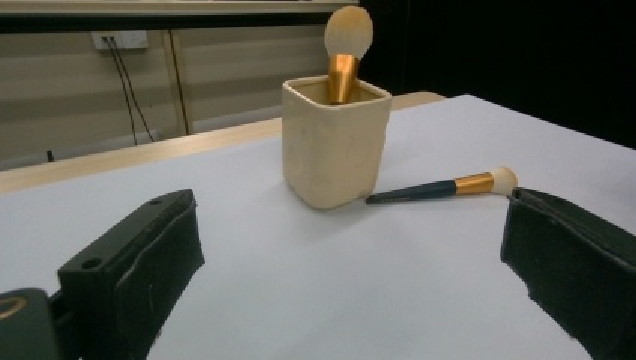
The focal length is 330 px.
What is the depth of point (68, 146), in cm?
122.7
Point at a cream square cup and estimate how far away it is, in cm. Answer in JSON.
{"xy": [332, 132], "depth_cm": 26.7}
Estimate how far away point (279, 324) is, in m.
0.215
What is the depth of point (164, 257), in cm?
7.5
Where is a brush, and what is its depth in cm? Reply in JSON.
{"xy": [495, 182], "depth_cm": 35.2}
